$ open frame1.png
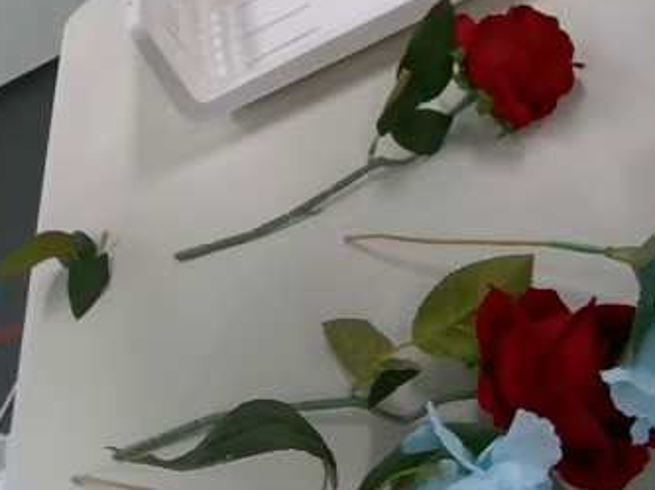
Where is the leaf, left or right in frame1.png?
Right
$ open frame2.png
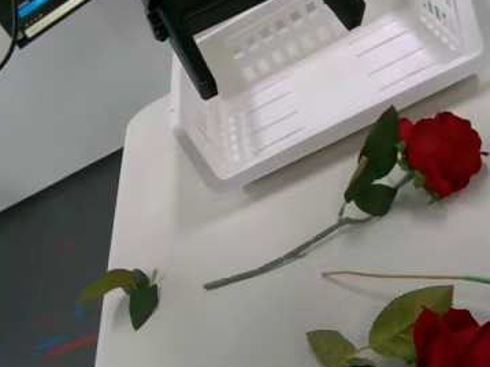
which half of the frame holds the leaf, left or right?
Right
